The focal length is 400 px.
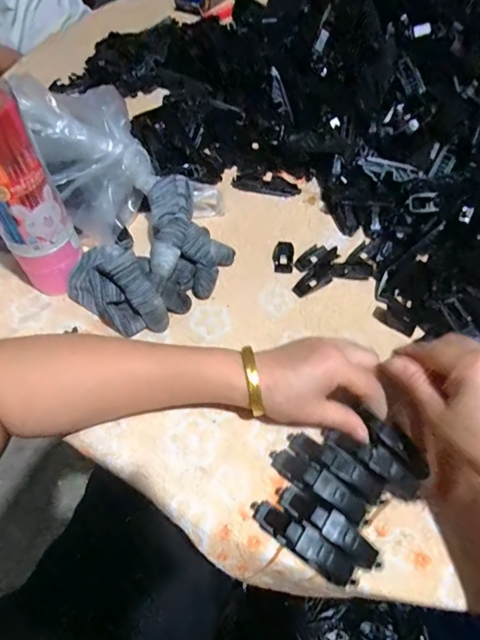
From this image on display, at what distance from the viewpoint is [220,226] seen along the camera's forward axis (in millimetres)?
452

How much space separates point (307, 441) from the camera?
315mm

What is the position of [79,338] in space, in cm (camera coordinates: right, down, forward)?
(-12.6, 1.5, 30.6)

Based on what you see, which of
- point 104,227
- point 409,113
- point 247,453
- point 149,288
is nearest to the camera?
point 247,453

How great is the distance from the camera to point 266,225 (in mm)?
456

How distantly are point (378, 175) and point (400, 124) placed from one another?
9.4cm

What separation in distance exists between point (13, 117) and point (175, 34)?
0.44 meters

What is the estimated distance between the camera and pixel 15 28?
1050 millimetres

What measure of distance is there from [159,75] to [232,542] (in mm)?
625

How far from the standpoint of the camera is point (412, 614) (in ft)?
2.76

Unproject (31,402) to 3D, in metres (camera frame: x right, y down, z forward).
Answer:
(-0.141, 0.056, 0.259)

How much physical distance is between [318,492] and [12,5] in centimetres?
131.8

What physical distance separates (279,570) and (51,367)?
220 mm

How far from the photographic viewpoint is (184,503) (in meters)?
0.29

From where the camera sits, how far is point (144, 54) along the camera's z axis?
60.7 cm

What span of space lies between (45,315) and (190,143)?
0.855 feet

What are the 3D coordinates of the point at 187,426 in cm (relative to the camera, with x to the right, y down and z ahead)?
(-4.3, 8.8, 32.2)

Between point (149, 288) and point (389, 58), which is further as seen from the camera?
point (389, 58)

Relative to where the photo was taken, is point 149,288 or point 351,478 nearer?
point 351,478

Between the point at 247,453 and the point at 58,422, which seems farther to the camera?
the point at 247,453

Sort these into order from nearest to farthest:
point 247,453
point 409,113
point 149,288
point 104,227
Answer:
point 247,453, point 149,288, point 104,227, point 409,113

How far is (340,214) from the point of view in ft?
1.49

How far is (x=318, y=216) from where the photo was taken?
46.9 cm
